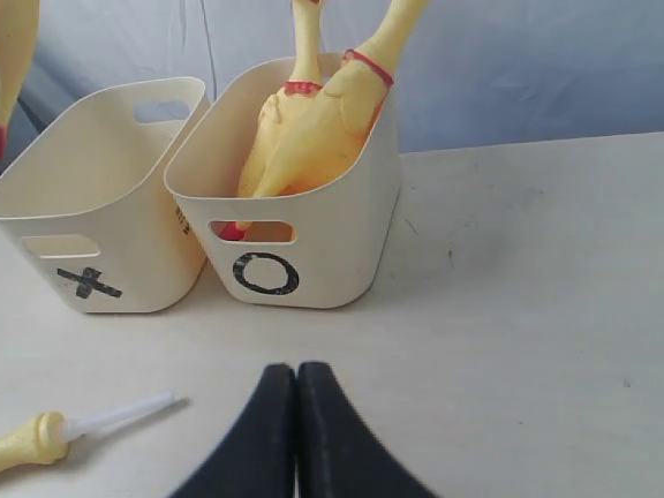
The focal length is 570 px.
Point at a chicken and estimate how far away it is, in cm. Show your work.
Pixel: (319, 146)
Endpoints: (324, 86), (372, 124)
Size in the image = sqrt((372 - 324)^2 + (124 - 86)^2) = 61 px
Real size ≈ 5.1 cm
Depth = focal length * real size / size in the image = 570 * 5.1 / 61 = 47.7 cm
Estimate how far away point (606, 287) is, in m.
0.474
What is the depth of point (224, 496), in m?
0.071
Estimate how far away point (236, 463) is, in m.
0.079
